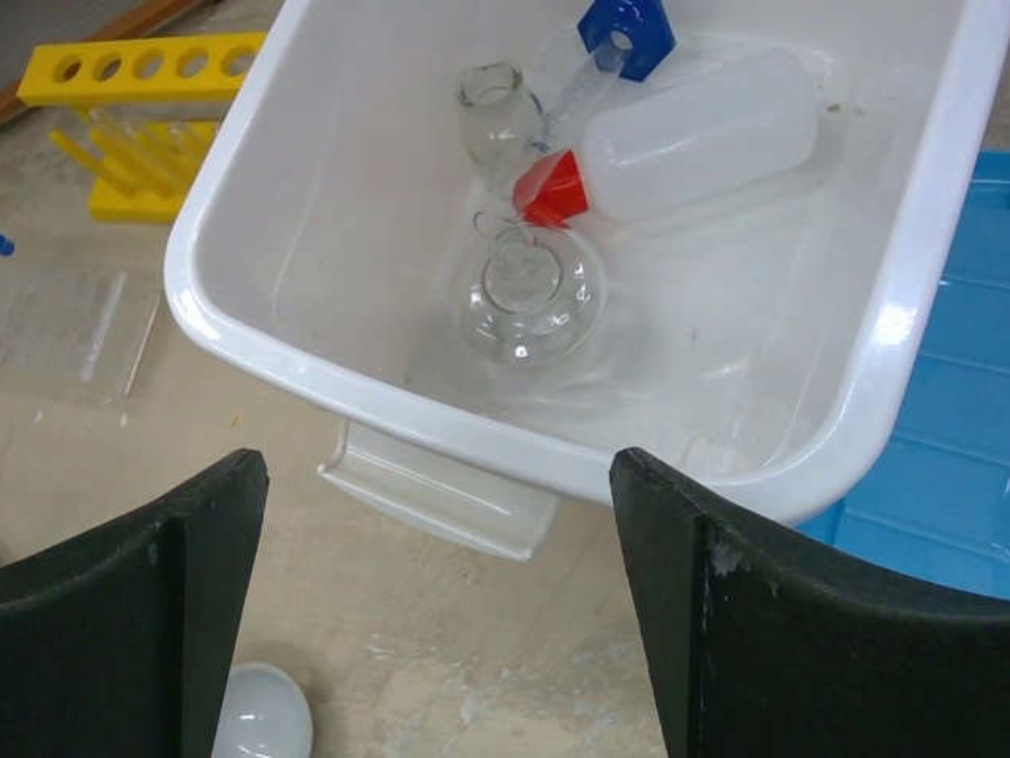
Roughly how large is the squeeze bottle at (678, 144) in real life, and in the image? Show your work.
Actual span ≈ 15.2 cm
Edge pixels: (513, 202), (813, 98)
Span in the image = √((813 − 513)² + (202 − 98)²) = 318 px
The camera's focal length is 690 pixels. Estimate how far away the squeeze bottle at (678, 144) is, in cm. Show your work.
Depth = focal length × actual span ÷ span in the image = 690 × 15.2 ÷ 318 = 33.0 cm
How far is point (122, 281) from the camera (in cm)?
47.6
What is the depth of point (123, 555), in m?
0.087
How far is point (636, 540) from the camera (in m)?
0.131
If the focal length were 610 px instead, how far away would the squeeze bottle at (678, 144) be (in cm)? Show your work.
Depth = focal length × actual span ÷ span in the image = 610 × 15.2 ÷ 318 = 29.2 cm
